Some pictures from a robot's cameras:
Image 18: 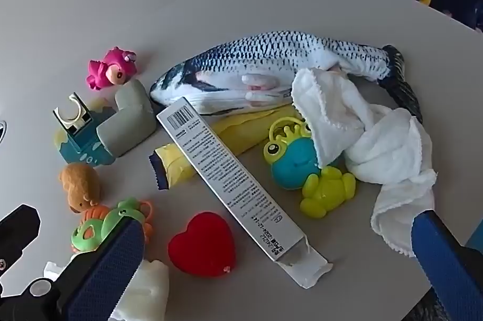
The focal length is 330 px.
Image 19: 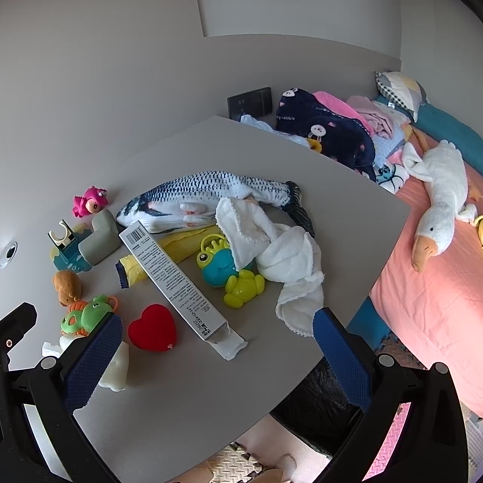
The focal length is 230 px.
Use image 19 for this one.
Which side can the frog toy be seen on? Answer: left
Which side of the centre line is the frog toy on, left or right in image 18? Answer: right
